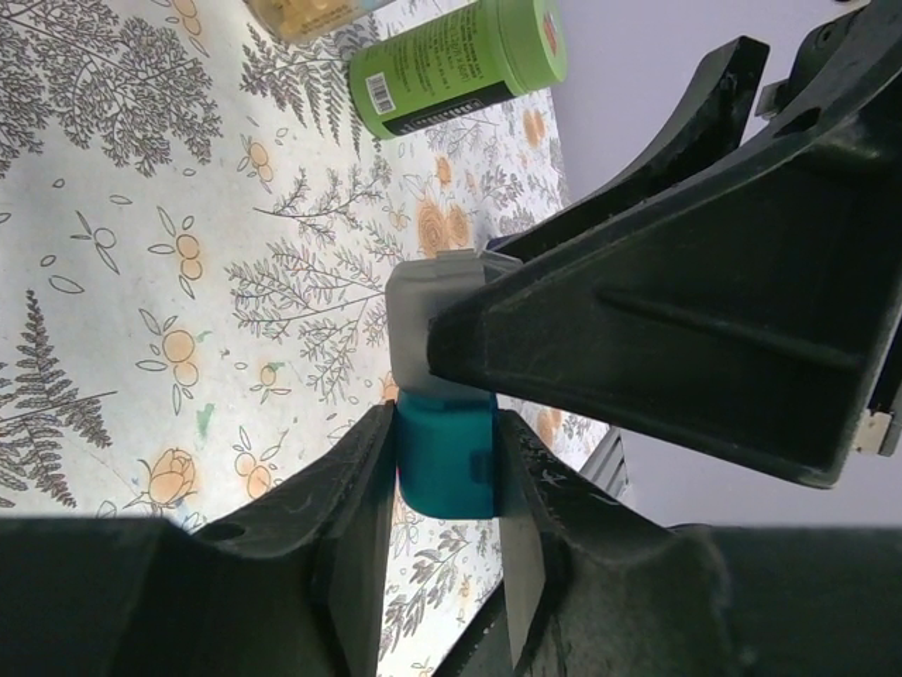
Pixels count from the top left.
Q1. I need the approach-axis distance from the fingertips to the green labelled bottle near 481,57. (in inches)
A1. 8.4 inches

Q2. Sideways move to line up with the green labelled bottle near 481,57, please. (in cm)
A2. Right by 1.6 centimetres

